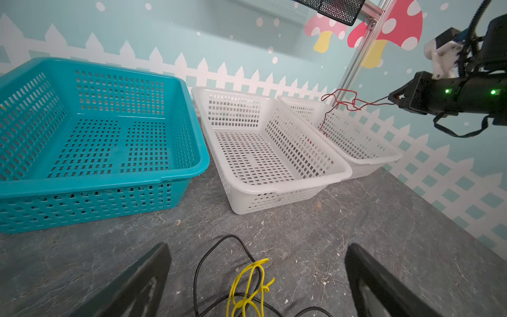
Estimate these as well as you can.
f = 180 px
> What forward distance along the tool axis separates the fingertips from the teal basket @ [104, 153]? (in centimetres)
24.2 centimetres
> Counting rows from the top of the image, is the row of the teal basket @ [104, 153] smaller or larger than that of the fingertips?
smaller
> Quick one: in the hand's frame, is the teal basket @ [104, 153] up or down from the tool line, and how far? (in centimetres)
6.4 centimetres down
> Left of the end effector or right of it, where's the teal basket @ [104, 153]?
left
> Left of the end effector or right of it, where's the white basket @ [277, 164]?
right
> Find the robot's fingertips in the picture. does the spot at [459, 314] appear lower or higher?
lower
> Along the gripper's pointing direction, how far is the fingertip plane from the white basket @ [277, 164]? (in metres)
0.344 metres
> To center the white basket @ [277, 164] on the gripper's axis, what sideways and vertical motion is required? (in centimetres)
5.9 centimetres right, then 14.8 centimetres down
